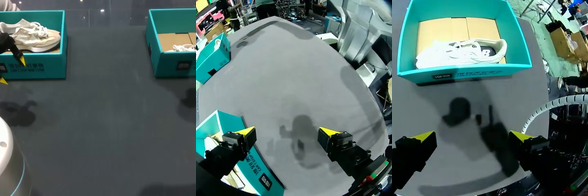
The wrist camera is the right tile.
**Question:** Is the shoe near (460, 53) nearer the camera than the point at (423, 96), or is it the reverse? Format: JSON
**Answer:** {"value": "shoe near (460, 53)"}

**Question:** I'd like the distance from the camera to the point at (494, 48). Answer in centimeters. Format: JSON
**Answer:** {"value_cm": 32.6}

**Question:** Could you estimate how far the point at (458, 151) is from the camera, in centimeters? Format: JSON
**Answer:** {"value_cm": 33.8}

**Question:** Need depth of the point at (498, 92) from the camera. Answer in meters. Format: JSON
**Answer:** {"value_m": 0.397}

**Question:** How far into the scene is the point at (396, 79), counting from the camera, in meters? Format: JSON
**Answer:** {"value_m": 0.250}

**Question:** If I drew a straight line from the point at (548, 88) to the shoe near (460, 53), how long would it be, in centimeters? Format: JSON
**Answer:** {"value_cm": 178.7}

